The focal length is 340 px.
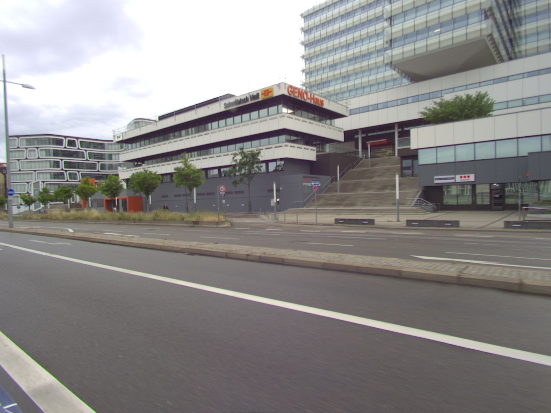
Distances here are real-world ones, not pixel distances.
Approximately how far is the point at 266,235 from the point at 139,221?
22243mm

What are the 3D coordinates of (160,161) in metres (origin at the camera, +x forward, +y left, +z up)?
(67.31, 22.97, 8.64)

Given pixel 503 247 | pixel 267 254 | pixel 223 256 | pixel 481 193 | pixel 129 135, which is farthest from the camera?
pixel 129 135

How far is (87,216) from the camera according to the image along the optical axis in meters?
44.7

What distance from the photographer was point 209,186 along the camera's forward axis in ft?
199

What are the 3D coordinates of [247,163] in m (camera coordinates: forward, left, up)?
(49.51, 4.11, 5.96)

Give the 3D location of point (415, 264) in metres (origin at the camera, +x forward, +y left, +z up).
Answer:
(7.32, -2.89, -1.17)

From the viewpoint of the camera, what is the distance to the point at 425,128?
39.4 metres

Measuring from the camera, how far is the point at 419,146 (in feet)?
131

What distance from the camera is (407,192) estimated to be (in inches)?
1634

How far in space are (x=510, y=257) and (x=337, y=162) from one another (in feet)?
150

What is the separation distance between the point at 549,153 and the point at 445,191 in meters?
11.2

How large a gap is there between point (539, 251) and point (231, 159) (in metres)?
47.4

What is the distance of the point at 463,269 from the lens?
6741mm

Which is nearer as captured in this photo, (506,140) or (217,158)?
(506,140)

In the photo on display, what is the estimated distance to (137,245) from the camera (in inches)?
525

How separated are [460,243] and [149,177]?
34460mm

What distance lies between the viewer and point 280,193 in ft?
161

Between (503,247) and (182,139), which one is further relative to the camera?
(182,139)

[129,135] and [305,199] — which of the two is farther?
[129,135]

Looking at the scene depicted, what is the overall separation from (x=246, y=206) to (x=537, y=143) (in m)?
36.7

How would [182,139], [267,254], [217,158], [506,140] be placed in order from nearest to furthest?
1. [267,254]
2. [506,140]
3. [217,158]
4. [182,139]

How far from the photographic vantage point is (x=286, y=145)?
159ft
